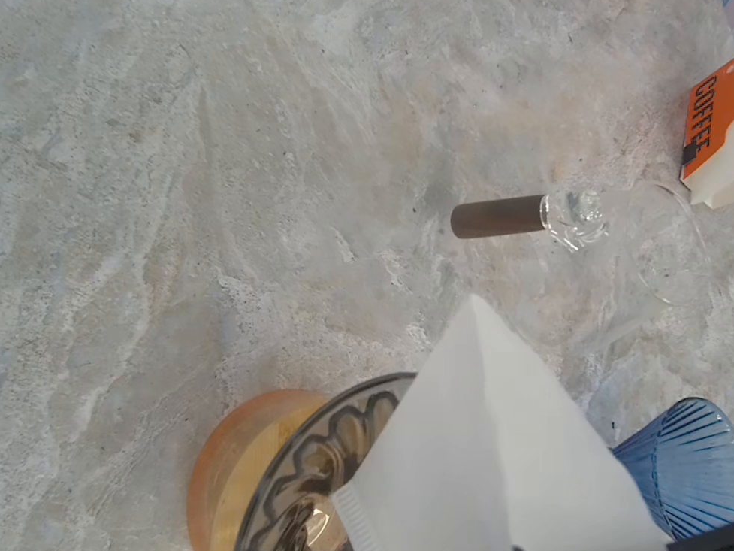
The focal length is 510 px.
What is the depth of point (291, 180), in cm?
32.9
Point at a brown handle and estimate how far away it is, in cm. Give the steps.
Position in the image: (508, 215)
Endpoints: (451, 223), (539, 212)
Span in the image = sqrt((539 - 451)^2 + (223 - 212)^2) = 89 px
Real span ≈ 5.8 cm
Depth = focal length * real span / span in the image = 510 * 5.8 / 89 = 33.2 cm
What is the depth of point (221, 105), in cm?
31.9
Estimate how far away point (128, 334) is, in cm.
26.9
